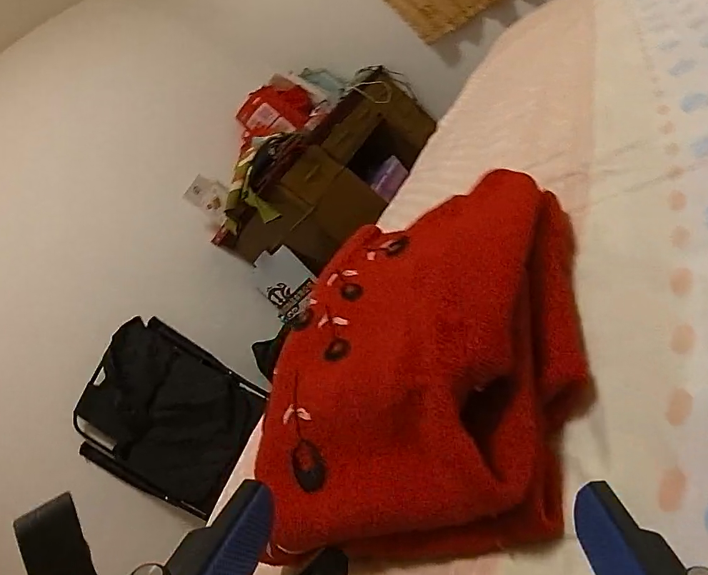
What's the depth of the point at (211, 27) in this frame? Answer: ~247 cm
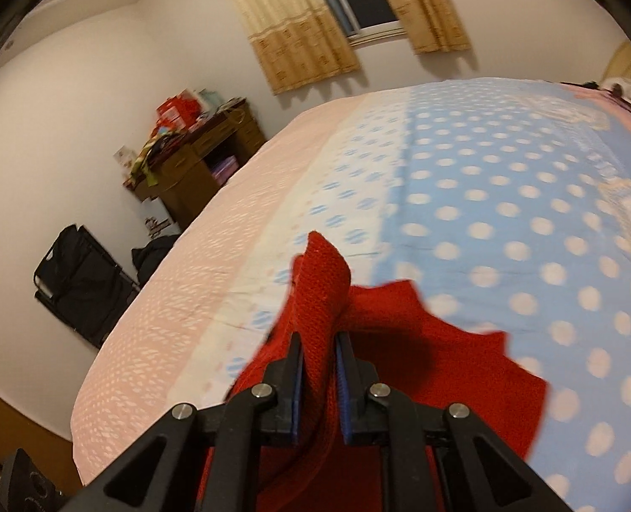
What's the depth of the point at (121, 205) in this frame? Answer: ~166 cm
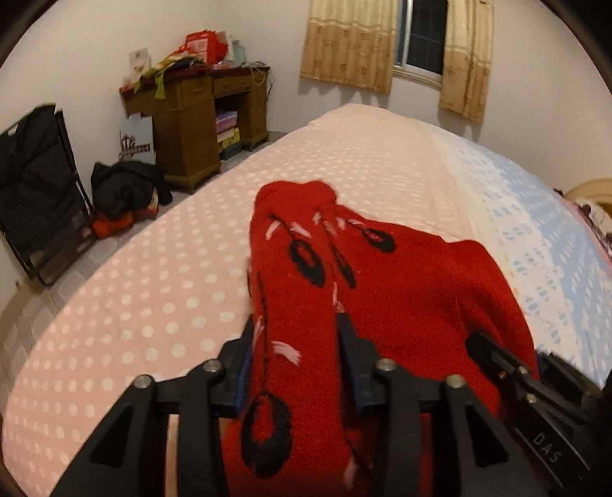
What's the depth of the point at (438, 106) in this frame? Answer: ~154 cm
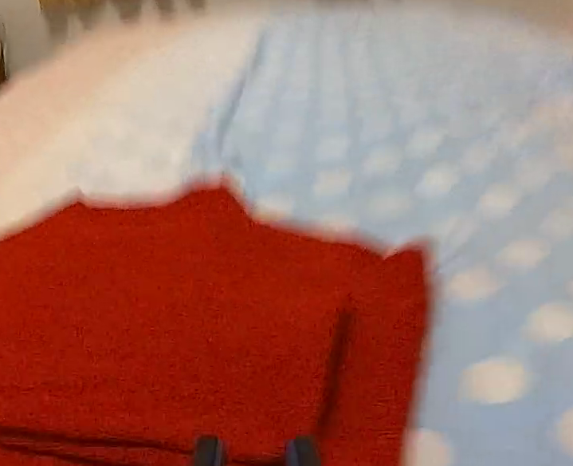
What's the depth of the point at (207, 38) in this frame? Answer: ~96 cm
